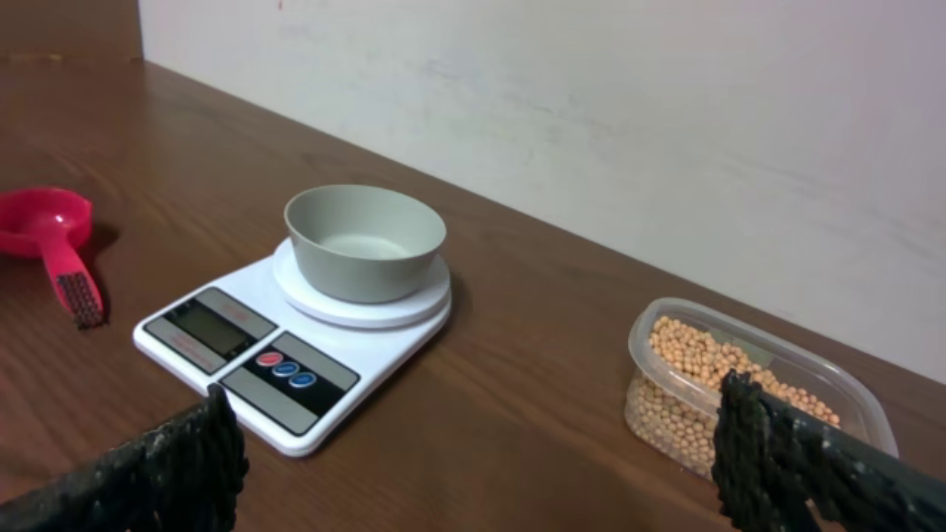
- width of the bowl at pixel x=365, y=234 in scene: 109 millimetres
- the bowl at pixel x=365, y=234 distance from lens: 415 millimetres
